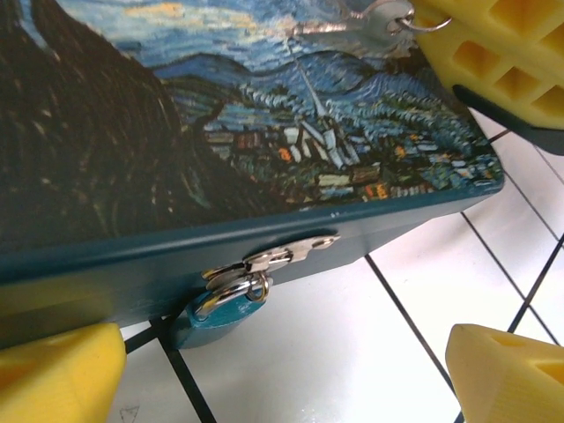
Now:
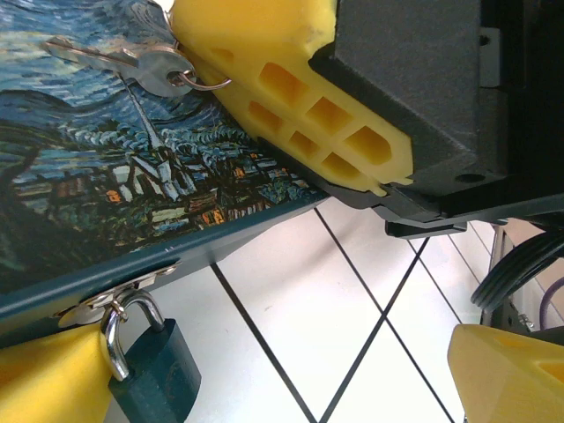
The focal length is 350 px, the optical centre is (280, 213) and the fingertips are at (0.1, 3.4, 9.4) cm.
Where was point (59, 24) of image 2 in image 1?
[242, 3]
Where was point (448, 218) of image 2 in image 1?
out of view
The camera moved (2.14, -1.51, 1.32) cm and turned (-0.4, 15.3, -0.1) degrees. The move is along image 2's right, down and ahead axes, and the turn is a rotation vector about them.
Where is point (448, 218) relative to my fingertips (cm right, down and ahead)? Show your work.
Same point in image 1: out of view, so can't triangulate
Depth ≈ 9.3 cm
Right of the camera = (x - centre x) * depth / focal length = (448 - 280) * 9.3 / 350 = 4.5 cm
Down from the camera = (y - centre y) * depth / focal length = (218 - 213) * 9.3 / 350 = 0.1 cm
From the fingertips = (right, down, depth) - fingertips = (4.5, 0.1, 9.3) - (0.1, 3.4, 9.4) = (4.4, -3.3, -0.1) cm
Would the fingertips close on that exact spot? no
